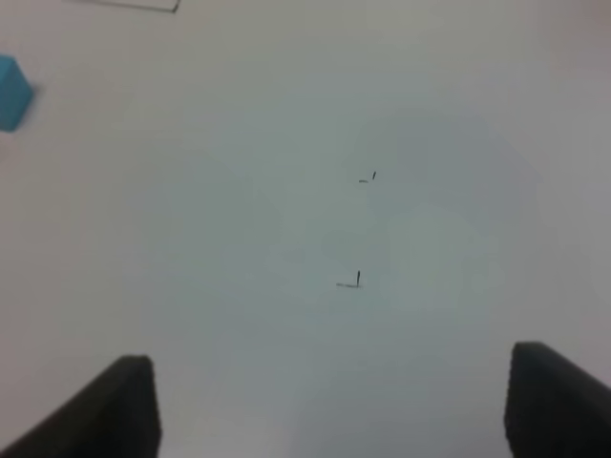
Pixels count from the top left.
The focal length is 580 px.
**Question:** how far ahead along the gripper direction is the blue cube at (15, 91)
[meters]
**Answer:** About 0.346m, forward only.

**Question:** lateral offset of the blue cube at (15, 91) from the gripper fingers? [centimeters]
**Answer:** It comes to 20.7cm left.

